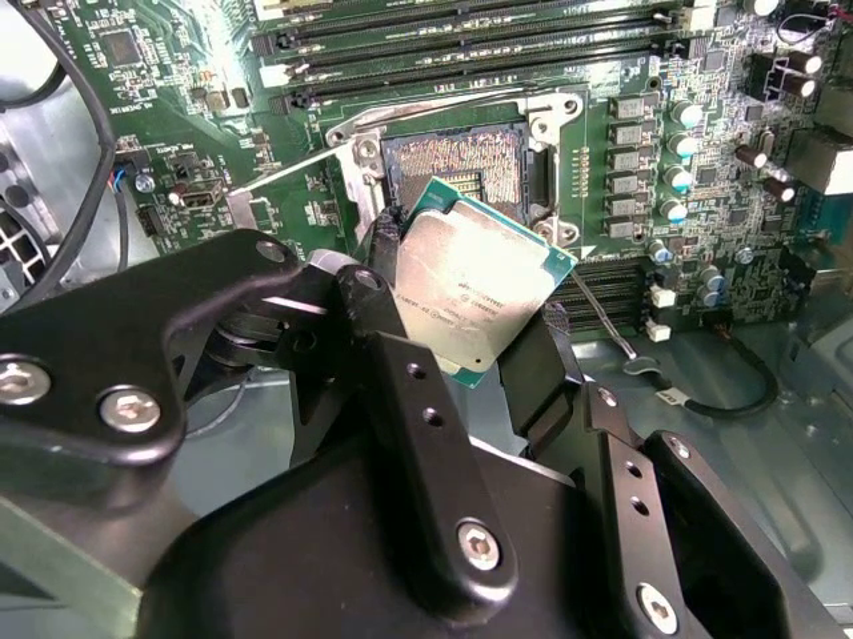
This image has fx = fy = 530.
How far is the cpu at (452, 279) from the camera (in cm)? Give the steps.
Actual span ≈ 4.1 cm
Endpoints: (399, 247), (526, 323)
Span in the image = √((526 − 399)² + (323 − 247)²) = 148 px
Distance = focal length × actual span ÷ span in the image = 530 × 4.1 ÷ 148 = 14.7 cm
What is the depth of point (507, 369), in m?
0.150
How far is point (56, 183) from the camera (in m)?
0.242
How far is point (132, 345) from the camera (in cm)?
7.1
